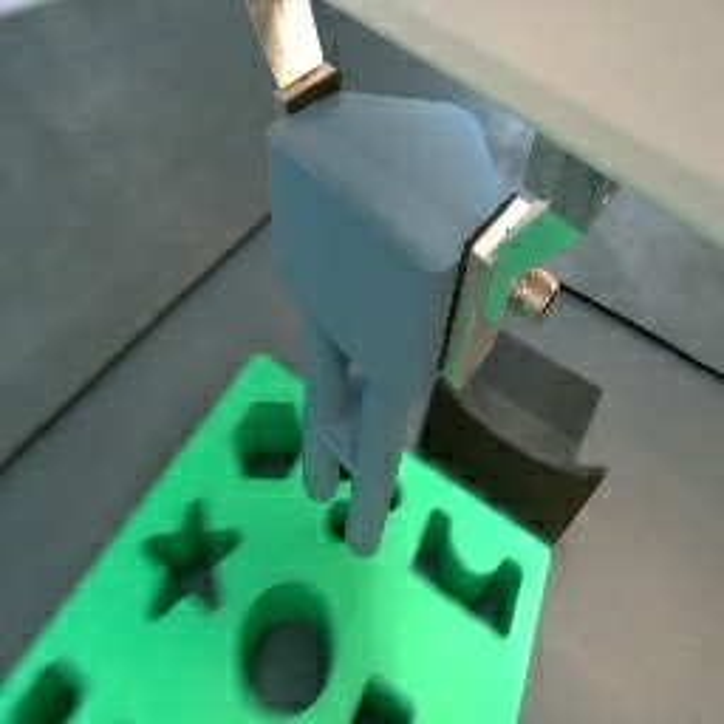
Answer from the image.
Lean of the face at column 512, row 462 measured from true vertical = 1 deg
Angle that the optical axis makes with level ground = 48 deg
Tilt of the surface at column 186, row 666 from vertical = 89 deg
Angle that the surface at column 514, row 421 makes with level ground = 1 deg
